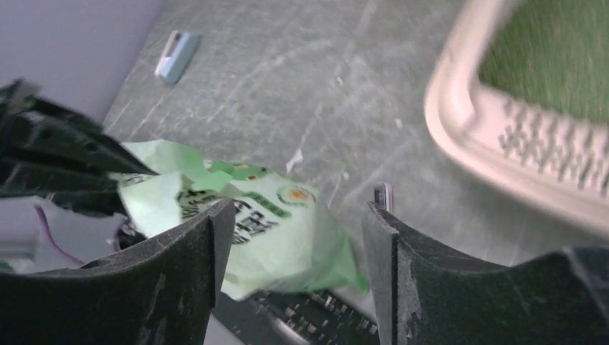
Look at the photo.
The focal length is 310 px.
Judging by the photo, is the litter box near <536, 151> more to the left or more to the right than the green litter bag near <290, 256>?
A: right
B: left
A

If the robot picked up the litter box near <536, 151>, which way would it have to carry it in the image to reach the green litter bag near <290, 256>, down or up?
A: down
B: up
A

